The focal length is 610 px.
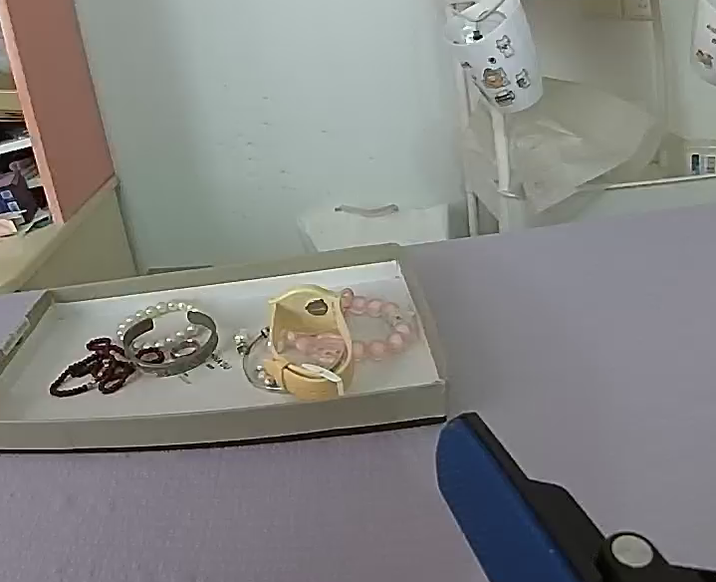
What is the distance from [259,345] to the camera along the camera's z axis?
417 mm

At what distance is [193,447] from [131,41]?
78.5 centimetres

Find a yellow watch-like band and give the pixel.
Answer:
[310, 354]

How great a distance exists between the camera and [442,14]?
0.909 metres

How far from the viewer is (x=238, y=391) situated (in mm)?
376

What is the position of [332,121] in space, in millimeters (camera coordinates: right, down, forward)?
(-36, -273, 973)

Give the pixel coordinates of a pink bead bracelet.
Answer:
(384, 329)

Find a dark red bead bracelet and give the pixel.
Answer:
[91, 374]

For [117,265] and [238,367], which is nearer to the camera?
[238,367]

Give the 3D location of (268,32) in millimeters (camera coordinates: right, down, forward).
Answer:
(-126, -405, 901)

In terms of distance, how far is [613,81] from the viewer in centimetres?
96.7

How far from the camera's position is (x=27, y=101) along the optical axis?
0.673 meters

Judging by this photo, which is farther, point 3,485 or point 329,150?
point 329,150

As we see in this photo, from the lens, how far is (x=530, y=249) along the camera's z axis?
1.687ft

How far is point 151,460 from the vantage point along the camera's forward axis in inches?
12.61

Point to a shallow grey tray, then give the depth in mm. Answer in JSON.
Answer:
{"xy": [185, 429], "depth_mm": 319}

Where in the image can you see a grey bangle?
[175,339]

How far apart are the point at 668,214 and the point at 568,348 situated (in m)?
0.254

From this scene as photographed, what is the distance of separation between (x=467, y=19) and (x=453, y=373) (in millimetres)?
439

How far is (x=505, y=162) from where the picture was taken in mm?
744

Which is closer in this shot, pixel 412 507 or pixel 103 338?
pixel 412 507

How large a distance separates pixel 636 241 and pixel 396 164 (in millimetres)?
567
